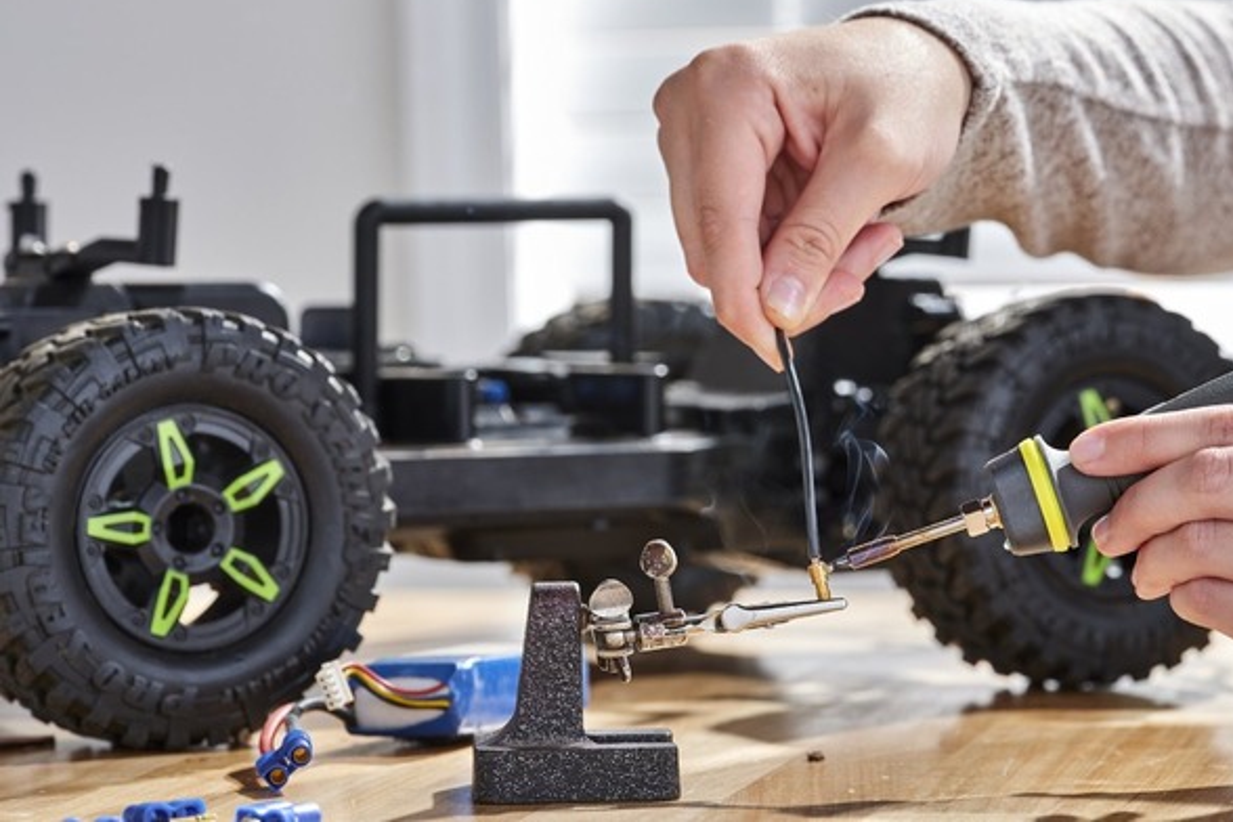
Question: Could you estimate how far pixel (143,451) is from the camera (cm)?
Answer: ~94.7 cm

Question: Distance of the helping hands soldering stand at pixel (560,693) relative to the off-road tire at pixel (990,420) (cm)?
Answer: ~22.7 cm

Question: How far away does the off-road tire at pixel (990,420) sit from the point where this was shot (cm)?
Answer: ~107.0 cm

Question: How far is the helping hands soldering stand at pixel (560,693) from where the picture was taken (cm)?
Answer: ~89.7 cm

